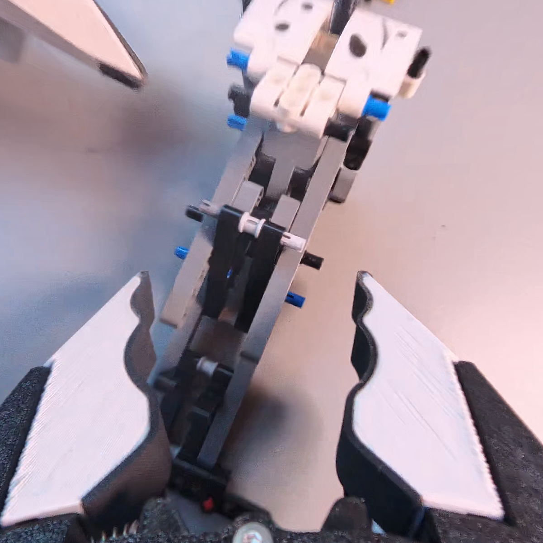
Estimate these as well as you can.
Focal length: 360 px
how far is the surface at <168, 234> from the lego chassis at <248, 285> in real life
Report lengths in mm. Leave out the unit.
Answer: 65
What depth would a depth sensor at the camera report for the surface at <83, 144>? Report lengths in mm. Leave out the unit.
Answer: 200
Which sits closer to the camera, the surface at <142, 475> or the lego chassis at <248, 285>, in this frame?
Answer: surface at <142, 475>
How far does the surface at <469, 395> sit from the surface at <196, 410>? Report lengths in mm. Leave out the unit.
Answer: 92
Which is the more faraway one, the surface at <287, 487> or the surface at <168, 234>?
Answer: surface at <168, 234>
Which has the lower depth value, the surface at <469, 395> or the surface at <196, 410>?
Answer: surface at <469, 395>
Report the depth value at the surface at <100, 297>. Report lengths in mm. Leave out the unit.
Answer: 175
